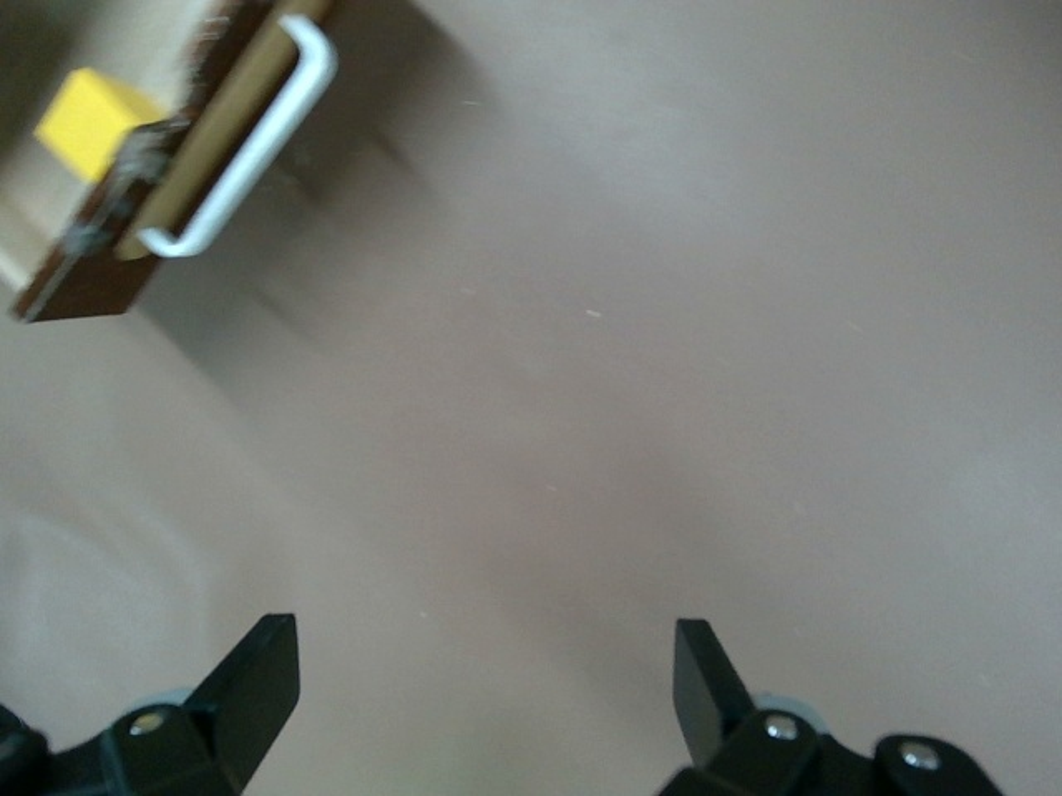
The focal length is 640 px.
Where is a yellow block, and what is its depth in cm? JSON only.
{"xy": [93, 111], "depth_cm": 37.2}
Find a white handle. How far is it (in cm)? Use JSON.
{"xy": [316, 70], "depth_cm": 37.0}
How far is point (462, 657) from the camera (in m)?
0.577
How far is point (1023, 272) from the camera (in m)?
0.442
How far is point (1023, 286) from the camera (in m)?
0.443
